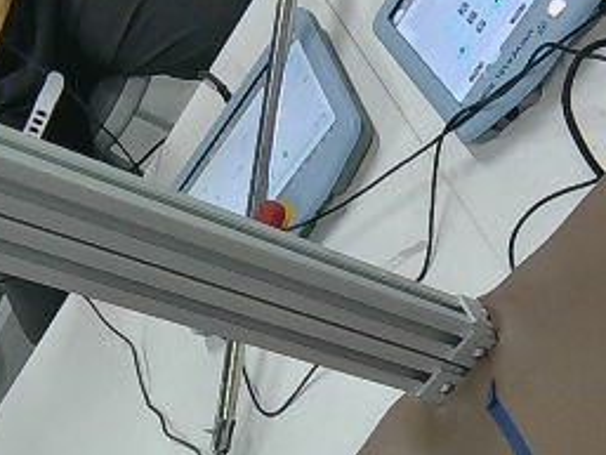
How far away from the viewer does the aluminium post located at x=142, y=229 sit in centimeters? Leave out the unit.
53.8

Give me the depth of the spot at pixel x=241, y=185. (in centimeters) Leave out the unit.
114.5

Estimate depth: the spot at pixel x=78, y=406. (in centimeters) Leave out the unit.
135.9

